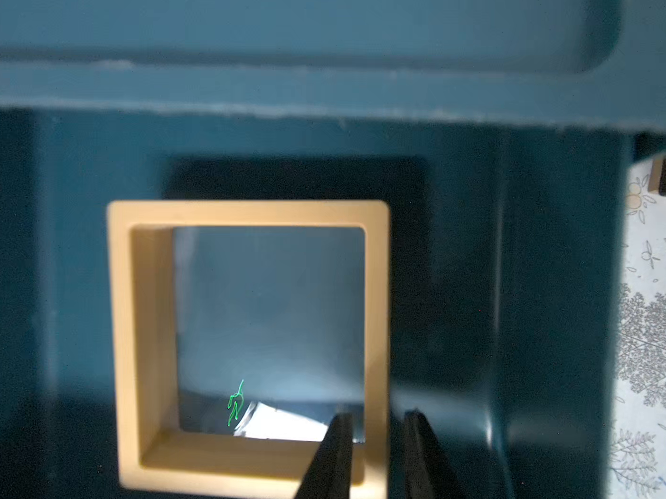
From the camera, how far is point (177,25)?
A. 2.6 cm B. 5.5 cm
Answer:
B
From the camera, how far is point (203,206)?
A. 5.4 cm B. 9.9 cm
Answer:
B
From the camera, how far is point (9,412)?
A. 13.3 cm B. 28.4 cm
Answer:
A
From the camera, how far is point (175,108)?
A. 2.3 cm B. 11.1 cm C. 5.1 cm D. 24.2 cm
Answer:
C
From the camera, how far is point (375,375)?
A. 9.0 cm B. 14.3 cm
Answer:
A
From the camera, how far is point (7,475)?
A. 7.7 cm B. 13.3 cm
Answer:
B
